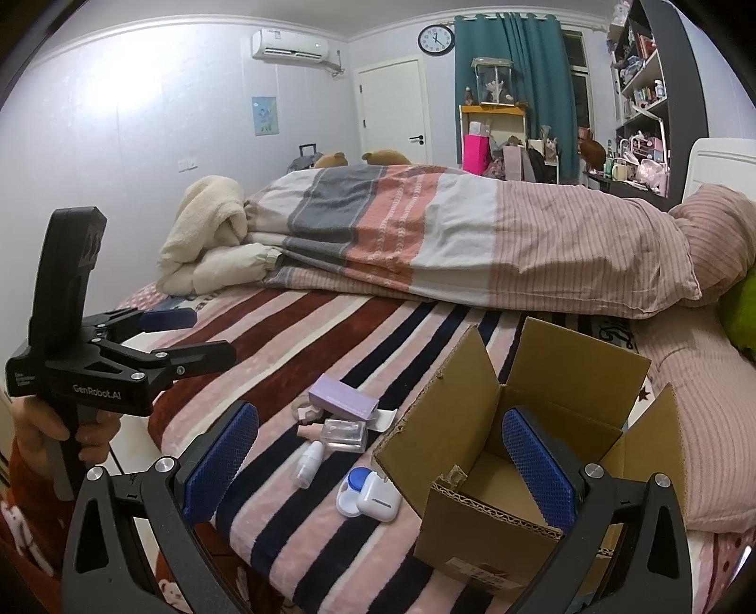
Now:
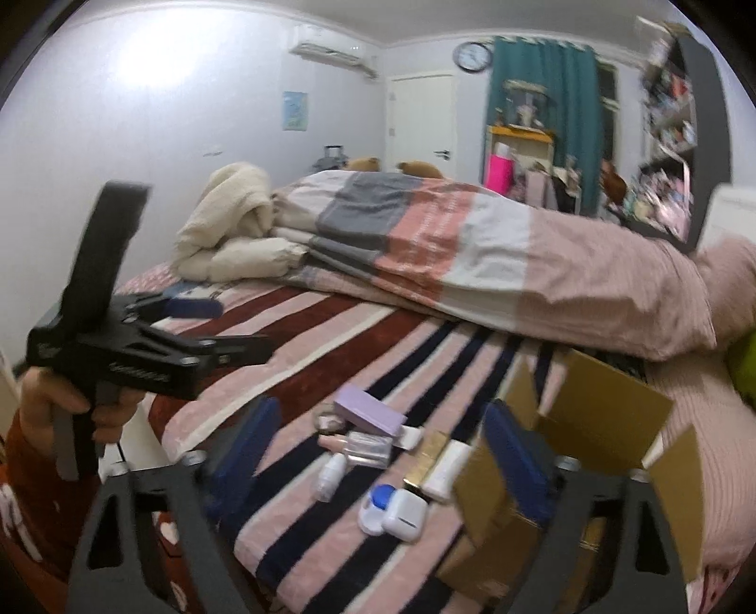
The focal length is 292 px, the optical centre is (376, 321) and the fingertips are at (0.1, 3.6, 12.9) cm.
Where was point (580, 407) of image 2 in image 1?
[545, 375]
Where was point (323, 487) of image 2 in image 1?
[301, 474]
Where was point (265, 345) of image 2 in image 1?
[222, 351]
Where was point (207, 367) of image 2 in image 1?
[162, 380]
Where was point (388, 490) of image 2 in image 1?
[363, 473]
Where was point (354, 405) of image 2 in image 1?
[328, 394]
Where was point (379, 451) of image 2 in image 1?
[353, 436]
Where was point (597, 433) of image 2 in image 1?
[566, 400]
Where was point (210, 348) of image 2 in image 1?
[164, 361]
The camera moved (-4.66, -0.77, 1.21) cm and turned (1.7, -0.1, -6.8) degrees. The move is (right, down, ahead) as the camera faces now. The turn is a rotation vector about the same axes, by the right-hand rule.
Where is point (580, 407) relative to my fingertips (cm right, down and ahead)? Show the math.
In image 1: (545, 375)
Lens distortion: too large to triangulate
Estimated depth ≈ 21.6 cm
Right of the camera ≈ 19.3 cm
Down from the camera ≈ 8.1 cm
From the fingertips = (right, down, depth) − fingertips = (19.3, 8.1, 21.6) − (0.1, 3.6, 12.9) = (19.2, 4.5, 8.7) cm
Between the fingers? no
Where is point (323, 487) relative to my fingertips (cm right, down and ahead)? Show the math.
In image 1: (301, 474)
Lens distortion: too large to triangulate
Estimated depth ≈ 27.1 cm
Right of the camera ≈ -5.7 cm
Down from the camera ≈ 17.6 cm
From the fingertips = (right, down, depth) − fingertips = (-5.7, 17.6, 27.1) − (0.1, 3.6, 12.9) = (-5.8, 14.0, 14.2) cm
Between the fingers? no
